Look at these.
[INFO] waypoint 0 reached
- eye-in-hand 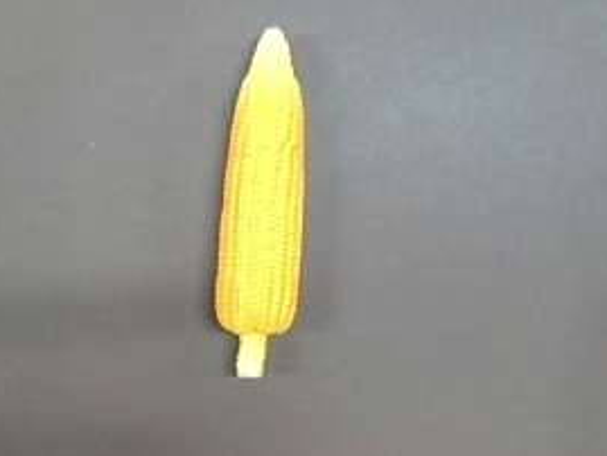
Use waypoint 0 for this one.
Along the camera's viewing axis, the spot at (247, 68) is 0.55 metres out.
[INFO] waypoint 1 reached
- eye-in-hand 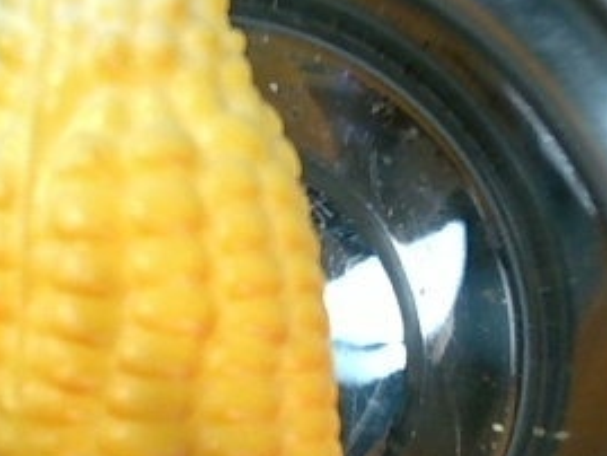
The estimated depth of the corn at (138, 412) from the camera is 0.08 metres.
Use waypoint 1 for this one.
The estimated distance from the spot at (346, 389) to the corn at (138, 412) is 0.20 metres.
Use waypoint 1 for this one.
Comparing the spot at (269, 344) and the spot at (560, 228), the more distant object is the spot at (560, 228).
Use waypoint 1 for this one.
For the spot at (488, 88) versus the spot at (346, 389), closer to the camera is the spot at (488, 88).
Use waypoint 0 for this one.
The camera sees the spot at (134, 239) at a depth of 0.55 metres.
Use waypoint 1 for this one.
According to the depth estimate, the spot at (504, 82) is 0.18 metres from the camera.
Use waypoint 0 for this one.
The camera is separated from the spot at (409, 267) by 0.56 metres.
